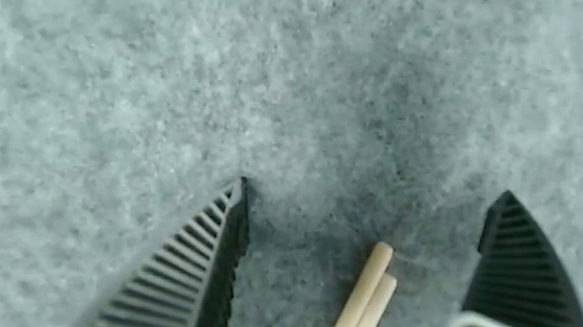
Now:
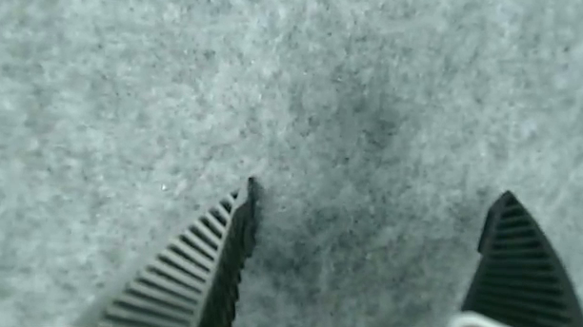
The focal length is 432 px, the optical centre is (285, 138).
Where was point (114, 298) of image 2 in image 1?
on the gripper
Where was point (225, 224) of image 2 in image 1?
on the gripper
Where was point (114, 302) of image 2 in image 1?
on the gripper
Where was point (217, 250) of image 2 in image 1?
on the gripper
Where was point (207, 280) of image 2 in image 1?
on the gripper
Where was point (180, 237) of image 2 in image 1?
on the gripper
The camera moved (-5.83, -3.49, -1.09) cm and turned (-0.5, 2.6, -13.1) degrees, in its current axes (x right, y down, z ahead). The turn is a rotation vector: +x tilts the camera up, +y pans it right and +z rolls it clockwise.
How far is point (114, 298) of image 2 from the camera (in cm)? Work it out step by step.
Same point in image 1: it moves with the camera, so can't triangulate
Estimated depth ≈ 8.6 cm
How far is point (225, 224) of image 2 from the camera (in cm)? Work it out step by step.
Same point in image 1: it moves with the camera, so can't triangulate
Estimated depth ≈ 10.7 cm
